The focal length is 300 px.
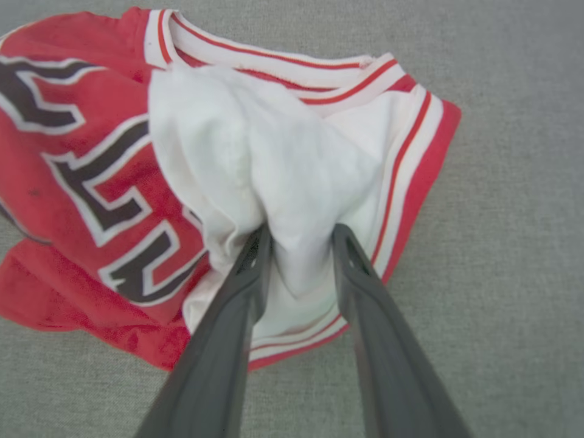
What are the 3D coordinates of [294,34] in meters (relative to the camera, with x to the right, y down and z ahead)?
(0.002, -0.127, 0.203)

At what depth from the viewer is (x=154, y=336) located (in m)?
0.142

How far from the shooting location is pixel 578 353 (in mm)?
140

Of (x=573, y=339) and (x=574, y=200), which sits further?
(x=574, y=200)

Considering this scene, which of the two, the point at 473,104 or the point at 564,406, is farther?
the point at 473,104

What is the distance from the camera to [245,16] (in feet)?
0.692

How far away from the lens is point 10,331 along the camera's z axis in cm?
14.6

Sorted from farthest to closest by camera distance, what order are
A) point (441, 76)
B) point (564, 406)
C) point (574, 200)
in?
1. point (441, 76)
2. point (574, 200)
3. point (564, 406)

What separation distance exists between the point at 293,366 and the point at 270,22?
22.0cm

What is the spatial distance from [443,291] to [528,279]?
4.7cm

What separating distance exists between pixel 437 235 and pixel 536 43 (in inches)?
6.94

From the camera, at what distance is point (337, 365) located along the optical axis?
0.457 feet

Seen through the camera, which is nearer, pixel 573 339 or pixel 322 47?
pixel 573 339

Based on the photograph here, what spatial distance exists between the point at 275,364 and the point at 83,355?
93 mm

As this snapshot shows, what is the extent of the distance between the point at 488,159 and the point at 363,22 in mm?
128

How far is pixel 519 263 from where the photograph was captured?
6.07 inches

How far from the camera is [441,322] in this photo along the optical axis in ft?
0.477

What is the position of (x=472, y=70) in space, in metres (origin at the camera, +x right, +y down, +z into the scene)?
(0.123, -0.101, 0.195)

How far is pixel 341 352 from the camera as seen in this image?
141mm

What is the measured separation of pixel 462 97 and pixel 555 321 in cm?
14.0

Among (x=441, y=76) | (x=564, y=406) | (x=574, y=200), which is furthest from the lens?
(x=441, y=76)

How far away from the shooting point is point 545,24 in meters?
0.210

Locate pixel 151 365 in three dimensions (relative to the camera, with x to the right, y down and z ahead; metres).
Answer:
(-0.067, 0.070, 0.142)
